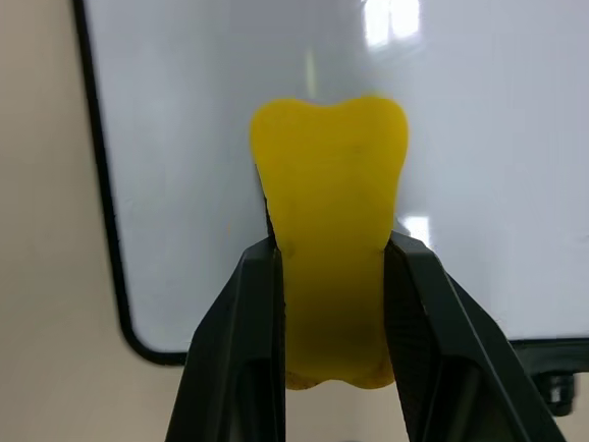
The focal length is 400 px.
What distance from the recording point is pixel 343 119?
0.282 feet

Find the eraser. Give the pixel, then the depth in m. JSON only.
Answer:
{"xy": [328, 213], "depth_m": 0.084}

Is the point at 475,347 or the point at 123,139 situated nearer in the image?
the point at 475,347

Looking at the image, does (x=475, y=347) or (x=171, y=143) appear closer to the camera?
(x=475, y=347)

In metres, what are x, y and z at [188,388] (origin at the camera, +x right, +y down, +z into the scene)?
(-0.016, 0.025, 0.061)

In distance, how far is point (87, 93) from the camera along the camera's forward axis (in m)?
0.099

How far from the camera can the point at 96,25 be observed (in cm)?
9.5

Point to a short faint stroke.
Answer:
(310, 67)

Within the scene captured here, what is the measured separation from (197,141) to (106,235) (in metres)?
0.036

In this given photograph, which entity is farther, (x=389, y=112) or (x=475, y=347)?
(x=389, y=112)

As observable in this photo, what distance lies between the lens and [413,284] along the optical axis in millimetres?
70

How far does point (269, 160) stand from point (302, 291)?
0.029m

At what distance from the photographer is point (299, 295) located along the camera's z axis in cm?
8.5

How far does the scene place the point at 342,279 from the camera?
0.084m

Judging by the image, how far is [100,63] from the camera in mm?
97

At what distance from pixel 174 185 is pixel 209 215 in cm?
1.2

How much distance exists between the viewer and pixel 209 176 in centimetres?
10.3

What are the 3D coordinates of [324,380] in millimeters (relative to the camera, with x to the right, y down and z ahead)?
(7, 35, 89)

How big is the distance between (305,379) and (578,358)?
0.242 feet
